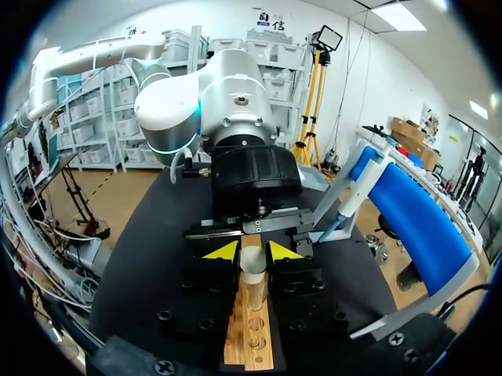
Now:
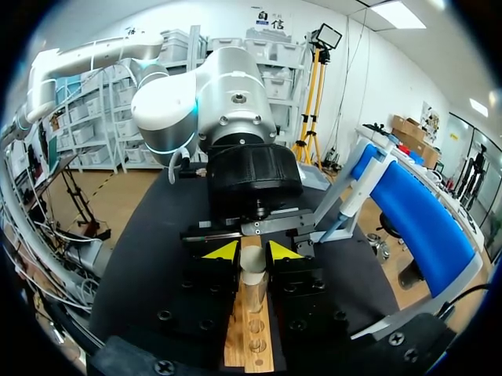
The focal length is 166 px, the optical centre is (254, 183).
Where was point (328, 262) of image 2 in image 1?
[327, 262]
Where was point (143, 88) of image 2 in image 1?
[146, 88]
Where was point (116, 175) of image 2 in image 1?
[116, 174]
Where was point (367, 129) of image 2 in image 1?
[367, 131]
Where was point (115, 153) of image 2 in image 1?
[115, 153]
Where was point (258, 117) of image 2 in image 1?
[259, 120]
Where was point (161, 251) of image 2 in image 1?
[161, 250]
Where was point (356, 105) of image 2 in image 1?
[356, 107]
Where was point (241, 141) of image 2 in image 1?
[244, 142]
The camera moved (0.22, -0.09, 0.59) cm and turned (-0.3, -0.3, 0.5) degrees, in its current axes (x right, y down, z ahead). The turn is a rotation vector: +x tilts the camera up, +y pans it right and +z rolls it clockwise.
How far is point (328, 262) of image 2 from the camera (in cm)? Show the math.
In image 1: (327, 262)
Lens distortion: too large to triangulate
Depth ≈ 33.1 cm
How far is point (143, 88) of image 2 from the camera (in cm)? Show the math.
In image 1: (146, 88)
Lens distortion: too large to triangulate
Depth ≈ 17.5 cm
